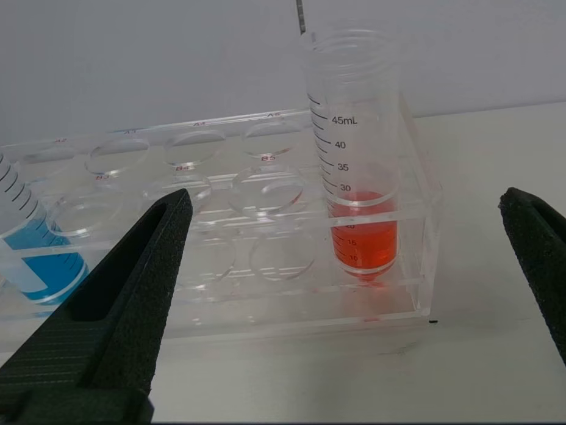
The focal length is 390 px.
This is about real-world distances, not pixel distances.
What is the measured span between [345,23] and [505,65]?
4.96 inches

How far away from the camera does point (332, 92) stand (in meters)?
0.115

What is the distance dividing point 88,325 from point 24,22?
11.26 inches

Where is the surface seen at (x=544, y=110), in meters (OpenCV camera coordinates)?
(0.214, -0.083, 0.304)

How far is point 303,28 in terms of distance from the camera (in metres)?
0.269

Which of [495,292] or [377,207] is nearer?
[377,207]

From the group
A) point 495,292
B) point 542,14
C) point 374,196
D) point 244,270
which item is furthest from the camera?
point 542,14

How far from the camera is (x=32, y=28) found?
27.9 cm

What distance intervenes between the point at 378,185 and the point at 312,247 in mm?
92

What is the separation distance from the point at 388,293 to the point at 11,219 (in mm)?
167

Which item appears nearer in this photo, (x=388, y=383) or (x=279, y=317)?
(x=388, y=383)

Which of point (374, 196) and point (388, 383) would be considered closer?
point (374, 196)

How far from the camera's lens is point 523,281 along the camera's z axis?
19.2 centimetres

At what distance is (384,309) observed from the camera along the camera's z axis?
0.191m

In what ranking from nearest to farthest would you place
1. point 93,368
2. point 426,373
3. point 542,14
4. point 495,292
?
1. point 93,368
2. point 426,373
3. point 495,292
4. point 542,14

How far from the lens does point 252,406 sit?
17.2 cm

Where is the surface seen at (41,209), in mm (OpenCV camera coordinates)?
(-100, -1, 172)

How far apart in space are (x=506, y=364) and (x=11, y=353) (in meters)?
0.245

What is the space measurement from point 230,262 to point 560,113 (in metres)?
0.286

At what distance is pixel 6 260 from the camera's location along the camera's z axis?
165mm

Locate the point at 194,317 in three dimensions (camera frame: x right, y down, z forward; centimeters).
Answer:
(-4.6, 5.5, 21.0)

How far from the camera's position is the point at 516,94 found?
0.296 m

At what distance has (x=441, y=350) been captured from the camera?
17.4cm
